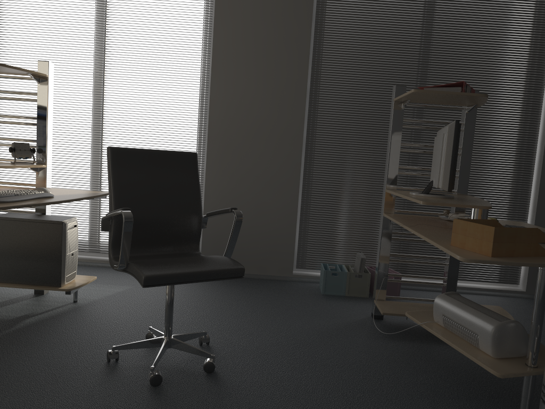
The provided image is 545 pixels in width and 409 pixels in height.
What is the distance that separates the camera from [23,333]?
258cm

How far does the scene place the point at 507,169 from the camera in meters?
4.01

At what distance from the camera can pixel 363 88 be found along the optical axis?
3963mm

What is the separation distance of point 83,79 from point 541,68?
3.88 meters

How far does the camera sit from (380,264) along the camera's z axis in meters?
3.17

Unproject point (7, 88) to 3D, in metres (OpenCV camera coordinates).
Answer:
(-2.32, -1.01, 4.12)

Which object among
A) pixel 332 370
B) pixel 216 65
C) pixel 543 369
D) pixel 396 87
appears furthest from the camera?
pixel 216 65

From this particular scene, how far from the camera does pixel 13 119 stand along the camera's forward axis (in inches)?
159

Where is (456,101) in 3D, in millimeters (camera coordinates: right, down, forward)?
(1109, -619, 2838)

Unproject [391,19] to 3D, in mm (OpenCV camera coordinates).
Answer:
(982, -1526, 3895)

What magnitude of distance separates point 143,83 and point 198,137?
684mm

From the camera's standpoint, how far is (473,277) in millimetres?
4112

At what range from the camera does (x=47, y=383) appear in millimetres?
2066

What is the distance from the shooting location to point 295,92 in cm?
390

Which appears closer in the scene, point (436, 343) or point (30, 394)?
point (30, 394)

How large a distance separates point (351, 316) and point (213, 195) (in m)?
1.55

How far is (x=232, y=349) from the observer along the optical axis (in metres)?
2.56

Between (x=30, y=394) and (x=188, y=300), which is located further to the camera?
(x=188, y=300)

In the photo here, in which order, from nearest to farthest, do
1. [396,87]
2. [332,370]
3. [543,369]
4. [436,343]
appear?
[543,369] < [332,370] < [436,343] < [396,87]

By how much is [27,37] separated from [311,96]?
250 centimetres

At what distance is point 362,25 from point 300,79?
0.68 m

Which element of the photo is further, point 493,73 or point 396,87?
point 493,73

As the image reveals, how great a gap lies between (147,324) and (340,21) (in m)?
2.80
